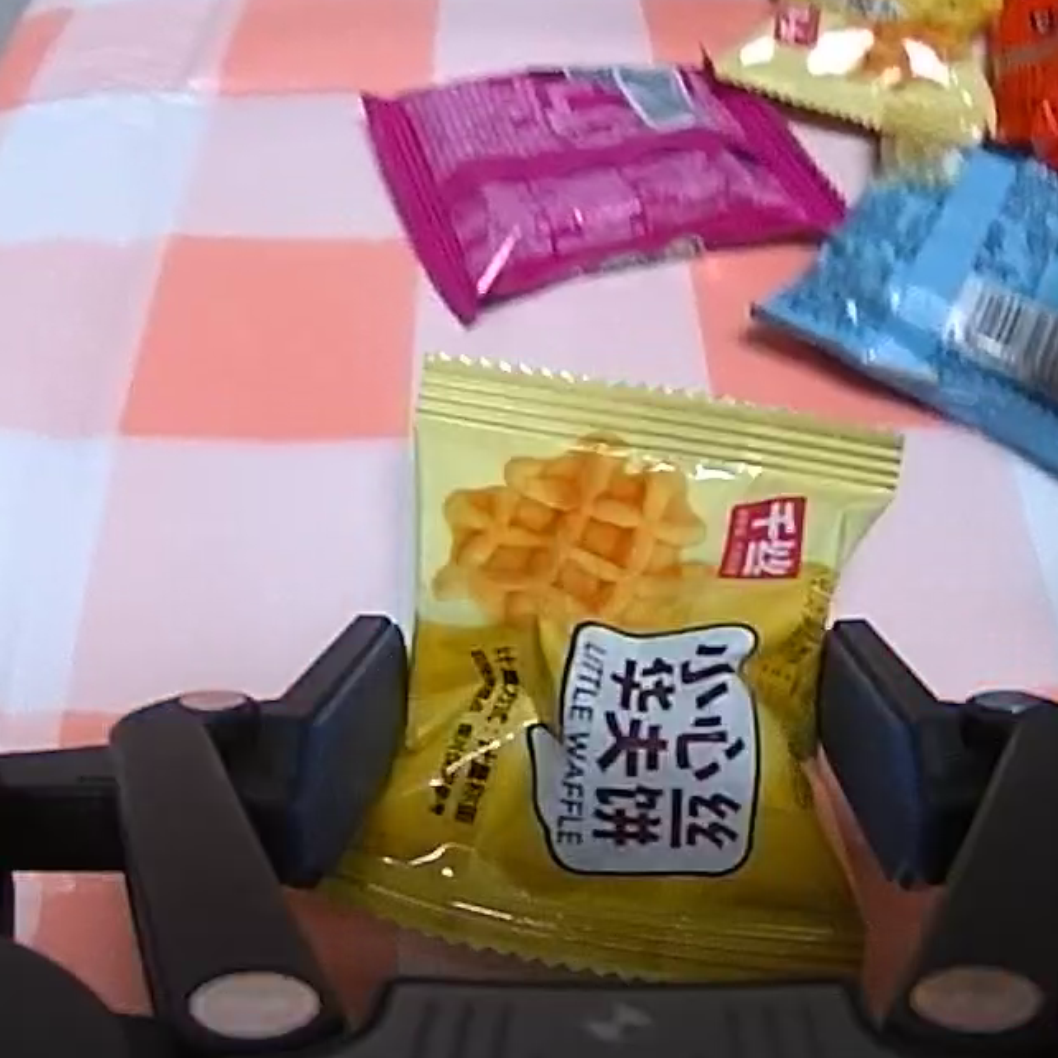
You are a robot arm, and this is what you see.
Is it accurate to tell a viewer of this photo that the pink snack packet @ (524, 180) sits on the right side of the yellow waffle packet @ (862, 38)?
No.
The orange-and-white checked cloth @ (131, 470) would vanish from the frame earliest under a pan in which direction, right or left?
Right.
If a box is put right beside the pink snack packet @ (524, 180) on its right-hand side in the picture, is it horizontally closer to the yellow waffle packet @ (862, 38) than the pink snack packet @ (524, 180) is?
Yes.
